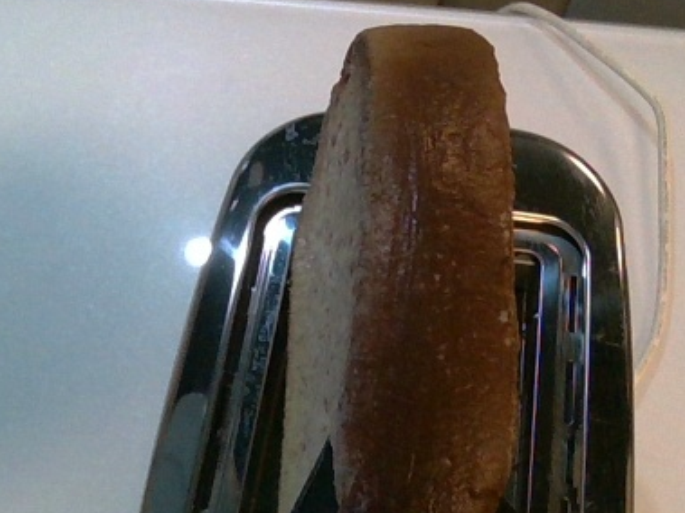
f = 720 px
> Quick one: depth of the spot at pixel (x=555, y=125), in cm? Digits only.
50.5
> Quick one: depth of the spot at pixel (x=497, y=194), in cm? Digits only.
8.0
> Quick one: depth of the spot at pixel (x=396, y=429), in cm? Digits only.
7.0
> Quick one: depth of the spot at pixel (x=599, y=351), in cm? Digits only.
24.2
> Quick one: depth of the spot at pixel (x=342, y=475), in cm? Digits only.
7.2
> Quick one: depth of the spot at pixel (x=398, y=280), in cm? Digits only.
7.4
